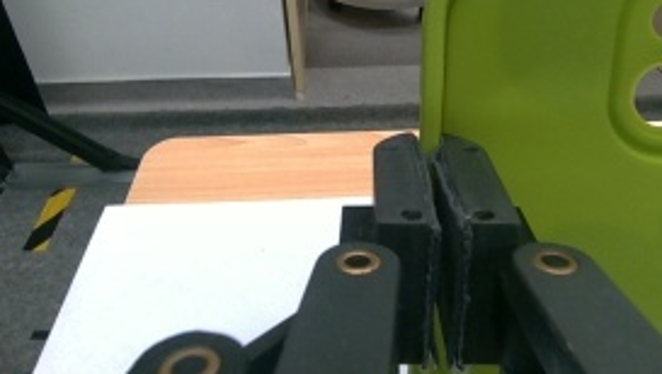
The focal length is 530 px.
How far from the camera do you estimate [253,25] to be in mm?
1375

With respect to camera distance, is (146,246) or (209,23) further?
(209,23)

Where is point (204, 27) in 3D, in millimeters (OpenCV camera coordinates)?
(-329, -418, 1381)

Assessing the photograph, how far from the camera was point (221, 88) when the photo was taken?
1.52 meters

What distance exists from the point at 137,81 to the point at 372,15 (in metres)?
0.86

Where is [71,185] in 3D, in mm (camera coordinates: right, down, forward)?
(-636, -6, 1348)

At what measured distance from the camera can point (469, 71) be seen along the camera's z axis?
0.09 m

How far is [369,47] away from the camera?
173.0 centimetres

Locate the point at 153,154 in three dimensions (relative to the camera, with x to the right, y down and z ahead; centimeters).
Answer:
(-14.3, -2.8, 44.0)

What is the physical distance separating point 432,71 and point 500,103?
0.02 m

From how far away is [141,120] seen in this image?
1.51 m

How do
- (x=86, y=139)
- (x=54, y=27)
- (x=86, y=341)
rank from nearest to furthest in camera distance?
(x=86, y=341)
(x=86, y=139)
(x=54, y=27)

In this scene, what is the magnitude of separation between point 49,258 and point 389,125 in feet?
2.85

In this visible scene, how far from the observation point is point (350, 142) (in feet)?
1.44

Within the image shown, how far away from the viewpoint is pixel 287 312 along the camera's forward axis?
1.002 feet

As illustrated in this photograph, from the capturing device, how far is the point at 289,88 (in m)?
1.52

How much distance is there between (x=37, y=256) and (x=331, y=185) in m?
1.02

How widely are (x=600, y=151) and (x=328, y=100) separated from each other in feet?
4.79

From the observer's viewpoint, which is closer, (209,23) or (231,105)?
(209,23)

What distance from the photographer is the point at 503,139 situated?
0.308 feet

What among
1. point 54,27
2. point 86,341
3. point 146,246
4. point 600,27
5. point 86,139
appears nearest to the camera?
point 600,27

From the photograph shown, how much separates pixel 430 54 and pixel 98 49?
5.002 ft

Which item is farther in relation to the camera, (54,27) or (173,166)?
(54,27)
